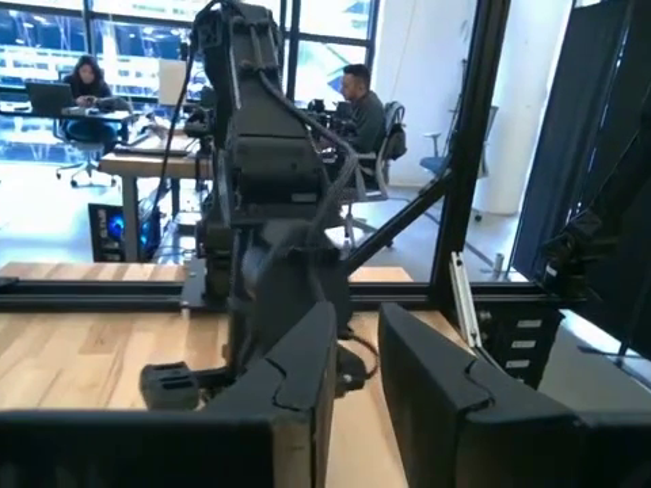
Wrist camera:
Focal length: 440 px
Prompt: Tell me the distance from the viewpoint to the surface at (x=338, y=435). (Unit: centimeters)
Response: Estimated at 46.6 cm.

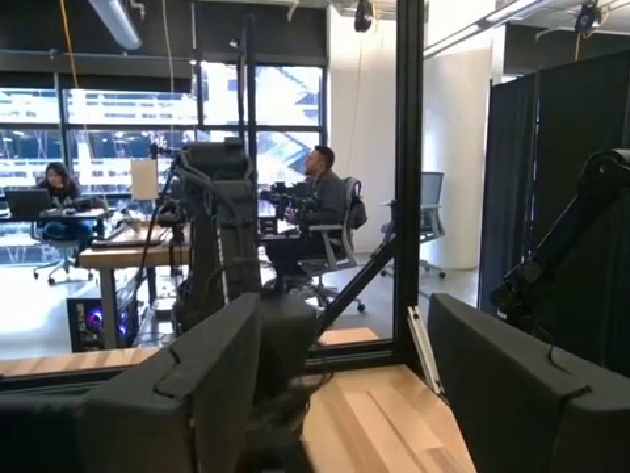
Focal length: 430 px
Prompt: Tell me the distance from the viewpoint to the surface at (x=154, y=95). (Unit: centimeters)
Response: Estimated at 416.9 cm.

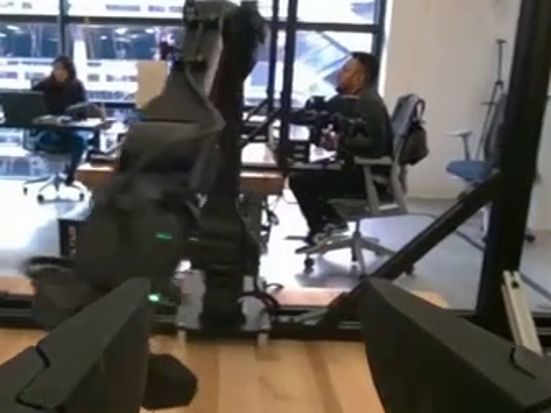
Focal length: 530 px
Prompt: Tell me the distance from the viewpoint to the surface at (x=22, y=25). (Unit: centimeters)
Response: Estimated at 418.3 cm.

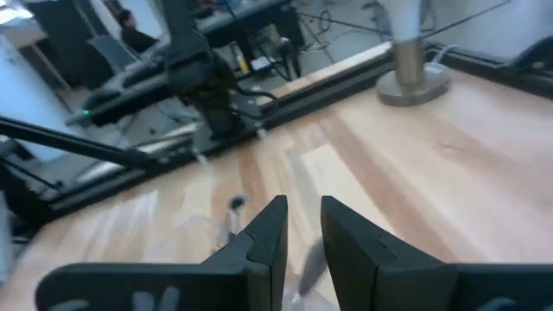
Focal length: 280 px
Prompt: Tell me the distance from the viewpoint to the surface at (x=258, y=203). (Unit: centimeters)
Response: Estimated at 32.9 cm.

